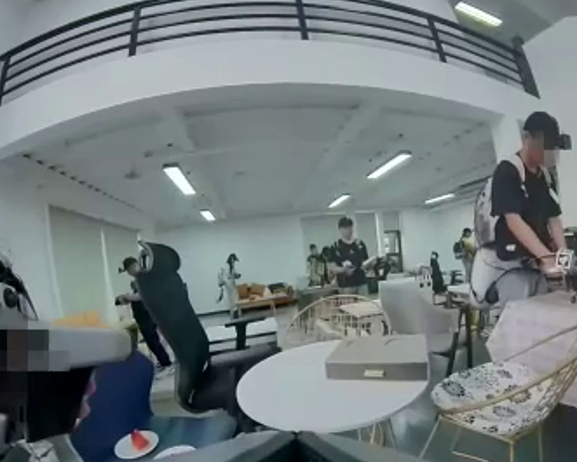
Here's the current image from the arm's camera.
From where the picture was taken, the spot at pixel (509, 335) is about ninety-five centimetres away.
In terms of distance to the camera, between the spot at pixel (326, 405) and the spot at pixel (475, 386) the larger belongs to the spot at pixel (475, 386).
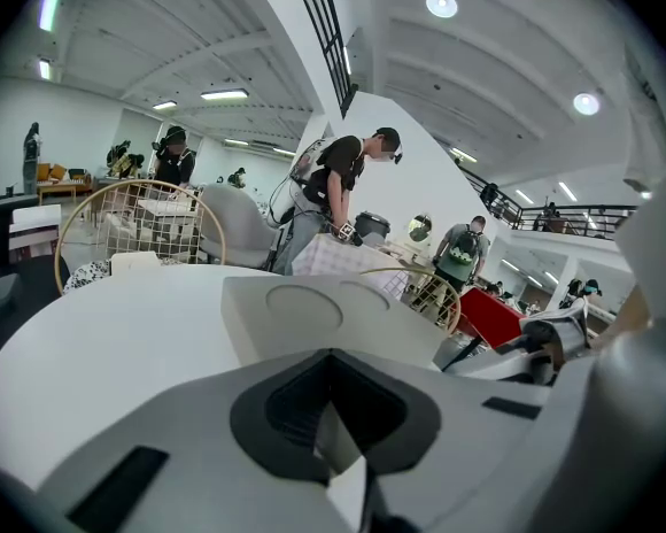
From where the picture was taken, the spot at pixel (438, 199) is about three hundred two centimetres away.
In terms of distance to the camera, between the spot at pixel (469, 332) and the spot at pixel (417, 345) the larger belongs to the spot at pixel (469, 332).
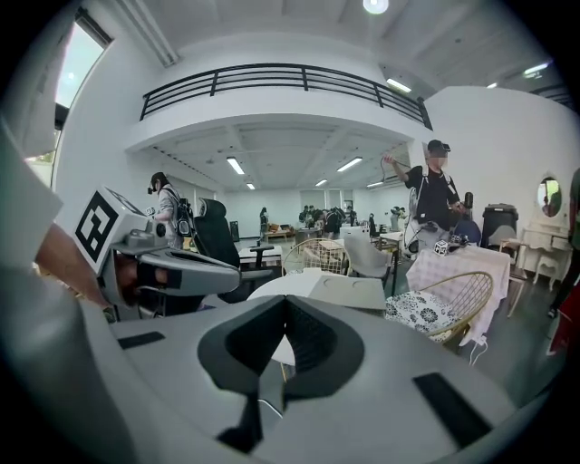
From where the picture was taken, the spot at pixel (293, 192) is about five hundred twenty-seven centimetres away.
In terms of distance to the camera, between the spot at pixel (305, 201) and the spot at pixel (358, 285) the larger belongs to the spot at pixel (305, 201).
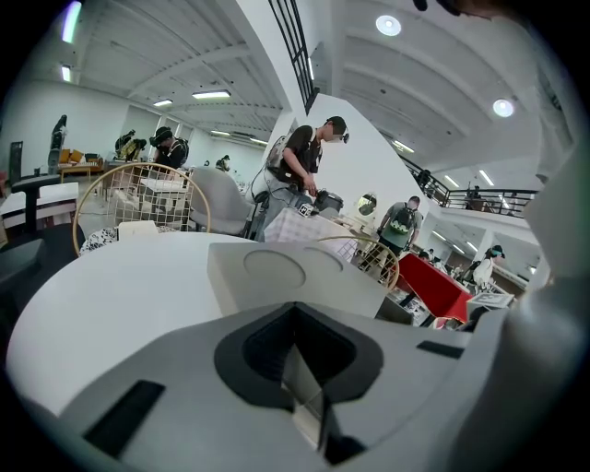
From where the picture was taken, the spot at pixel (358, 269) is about twenty-six centimetres away.
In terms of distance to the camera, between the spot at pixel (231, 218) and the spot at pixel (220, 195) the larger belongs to the spot at pixel (231, 218).
